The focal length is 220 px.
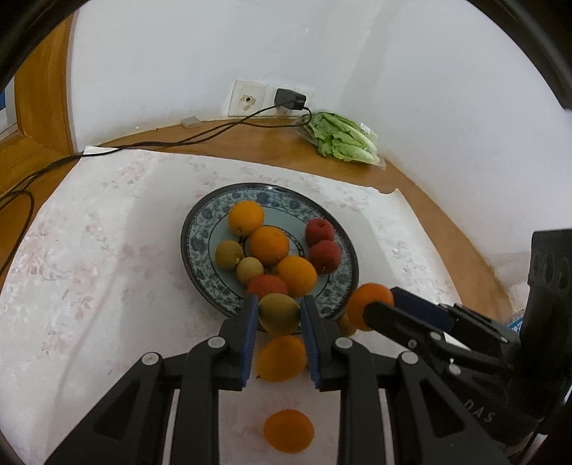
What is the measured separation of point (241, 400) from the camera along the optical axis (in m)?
0.126

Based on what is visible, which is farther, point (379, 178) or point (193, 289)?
point (379, 178)

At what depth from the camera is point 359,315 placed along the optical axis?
13.1 centimetres

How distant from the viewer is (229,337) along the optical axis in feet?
0.271

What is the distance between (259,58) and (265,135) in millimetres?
190

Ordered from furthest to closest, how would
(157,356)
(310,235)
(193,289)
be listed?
(310,235) > (193,289) > (157,356)

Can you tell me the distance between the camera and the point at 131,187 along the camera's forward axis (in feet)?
0.719

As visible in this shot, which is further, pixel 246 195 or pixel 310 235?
pixel 246 195

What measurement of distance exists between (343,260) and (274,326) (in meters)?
0.132

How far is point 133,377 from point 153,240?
157 millimetres

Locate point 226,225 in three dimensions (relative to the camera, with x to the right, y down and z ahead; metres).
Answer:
(-0.051, -0.020, 0.217)

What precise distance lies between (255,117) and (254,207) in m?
0.386

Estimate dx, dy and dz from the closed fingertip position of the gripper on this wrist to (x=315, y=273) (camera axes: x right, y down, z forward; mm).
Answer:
(33, -11, 50)

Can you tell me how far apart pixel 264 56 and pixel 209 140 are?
24.4cm

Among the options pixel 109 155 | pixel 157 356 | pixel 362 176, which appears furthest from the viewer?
pixel 362 176

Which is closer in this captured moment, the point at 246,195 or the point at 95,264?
the point at 95,264

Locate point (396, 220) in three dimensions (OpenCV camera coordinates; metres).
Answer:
(0.208, -0.042, 0.339)

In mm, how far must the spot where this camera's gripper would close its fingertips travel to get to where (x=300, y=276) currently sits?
47

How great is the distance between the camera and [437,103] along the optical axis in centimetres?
39.8

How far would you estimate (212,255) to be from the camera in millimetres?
190

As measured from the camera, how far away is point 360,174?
43.3 centimetres

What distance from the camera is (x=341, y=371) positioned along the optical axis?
6.7cm

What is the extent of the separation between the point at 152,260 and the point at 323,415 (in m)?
0.194

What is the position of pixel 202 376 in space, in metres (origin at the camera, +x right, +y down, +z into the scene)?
(-0.025, 0.043, 0.060)

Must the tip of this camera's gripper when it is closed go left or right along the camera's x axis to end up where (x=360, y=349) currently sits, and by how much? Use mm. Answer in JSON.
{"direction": "right", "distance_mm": 33}

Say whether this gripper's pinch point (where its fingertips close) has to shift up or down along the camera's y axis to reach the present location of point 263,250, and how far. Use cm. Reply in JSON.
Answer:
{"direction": "up", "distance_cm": 3.0}

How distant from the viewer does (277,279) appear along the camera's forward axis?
159 mm
